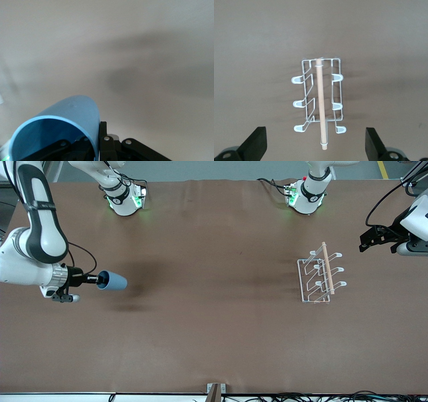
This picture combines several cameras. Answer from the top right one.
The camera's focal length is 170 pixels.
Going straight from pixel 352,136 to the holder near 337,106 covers two hundred forty-six millimetres.
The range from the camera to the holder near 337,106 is four hundred sixty-four millimetres.
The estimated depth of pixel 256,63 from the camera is six hundred six millimetres.
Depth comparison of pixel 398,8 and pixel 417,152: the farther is pixel 417,152.
